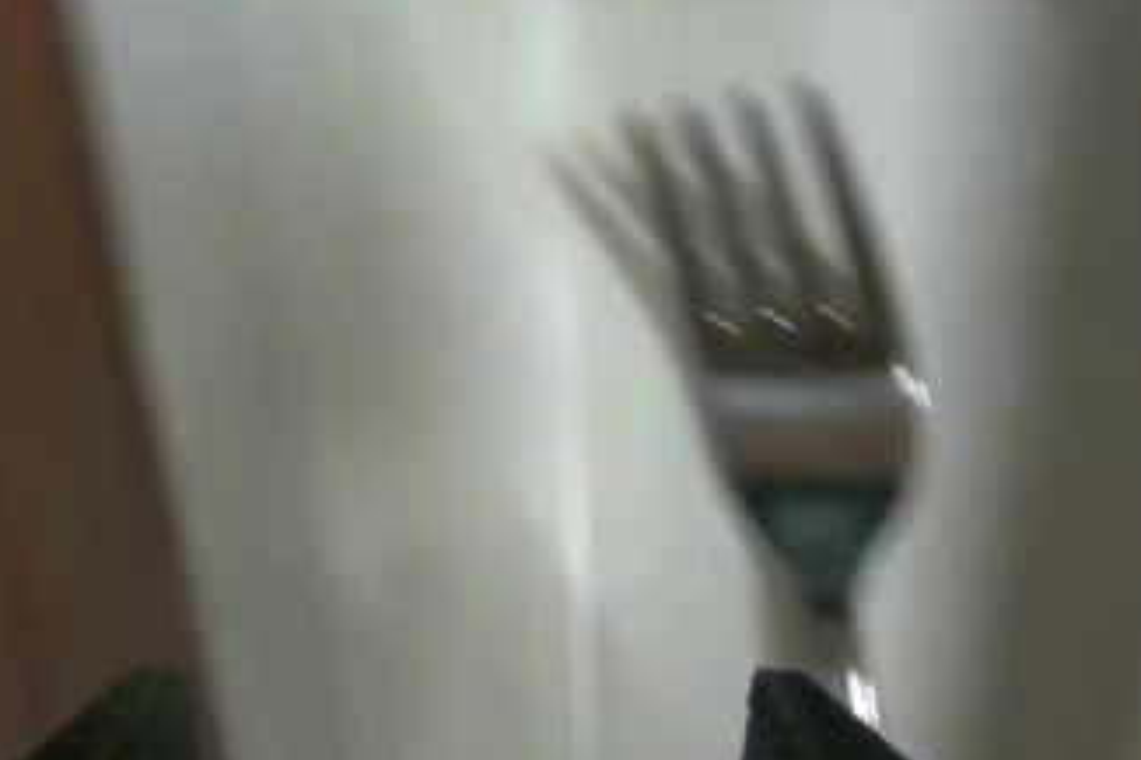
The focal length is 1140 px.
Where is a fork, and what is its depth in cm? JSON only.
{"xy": [810, 390], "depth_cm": 14.0}
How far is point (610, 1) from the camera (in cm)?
13.3
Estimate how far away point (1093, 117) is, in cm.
11.6
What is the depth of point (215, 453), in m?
0.124
